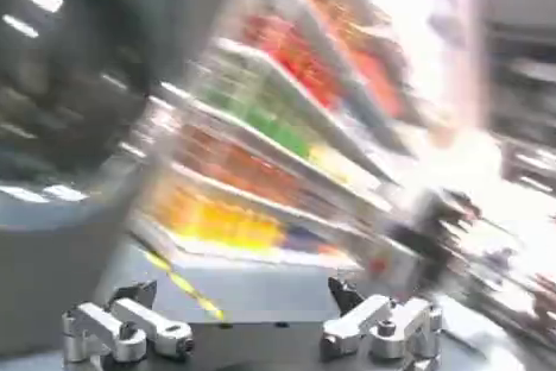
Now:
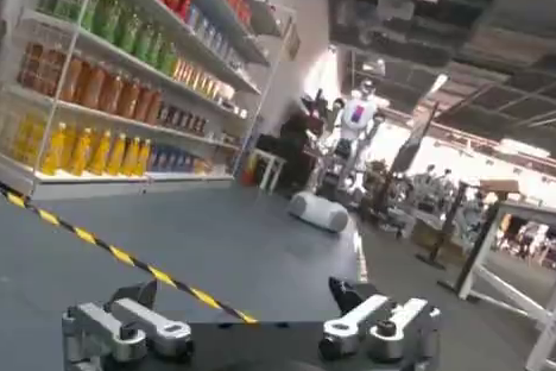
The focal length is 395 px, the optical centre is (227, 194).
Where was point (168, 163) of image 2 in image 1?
[297, 245]
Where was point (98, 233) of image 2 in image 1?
[223, 308]
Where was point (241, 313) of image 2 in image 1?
out of view
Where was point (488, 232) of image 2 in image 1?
out of view
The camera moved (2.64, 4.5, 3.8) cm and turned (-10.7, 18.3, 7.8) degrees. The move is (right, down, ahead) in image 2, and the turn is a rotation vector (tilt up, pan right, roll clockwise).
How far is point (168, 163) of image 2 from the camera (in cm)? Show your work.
Same point in image 1: (297, 245)
Lens distortion: small
With the camera's turn undone = (297, 245) rotated by (10.7, -18.3, -7.8) degrees = (171, 169)
Shift in y = 169 - 163 = 6 px, too small to triangulate
Depth by eye: about 298.6 cm
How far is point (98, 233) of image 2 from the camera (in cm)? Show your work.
Same point in image 1: (223, 308)
Lens distortion: small
With the camera's turn undone = (223, 308) rotated by (10.7, -18.3, -7.8) degrees = (106, 243)
Shift in y = 243 - 233 = 10 px
Pixels from centre = 243 - 194 = 49 px
Depth = (focal length * move down - pixels from centre * move ahead) / shift = (395 * 4.5 - 49 * 3.8) / 10 = (1777.5 - 186.2) / 10 = 1591.3 / 10 = 159.1 cm
